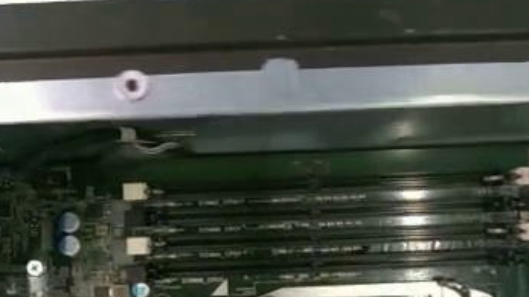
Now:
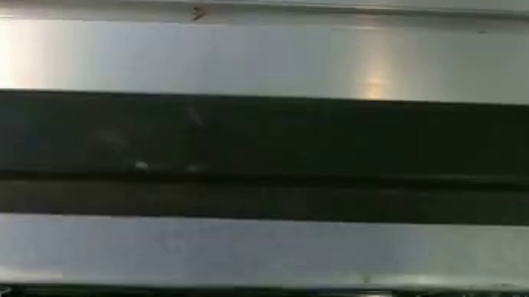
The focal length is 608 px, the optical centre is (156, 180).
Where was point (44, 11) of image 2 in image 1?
out of view
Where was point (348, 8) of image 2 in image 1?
out of view
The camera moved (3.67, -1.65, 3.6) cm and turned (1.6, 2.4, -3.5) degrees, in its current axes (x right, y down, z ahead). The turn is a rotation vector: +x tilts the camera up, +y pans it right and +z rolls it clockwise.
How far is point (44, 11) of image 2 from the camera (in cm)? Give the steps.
In image 1: out of view, so can't triangulate
Depth ≈ 24.0 cm
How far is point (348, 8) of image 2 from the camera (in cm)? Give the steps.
In image 1: out of view, so can't triangulate
Depth ≈ 24.1 cm
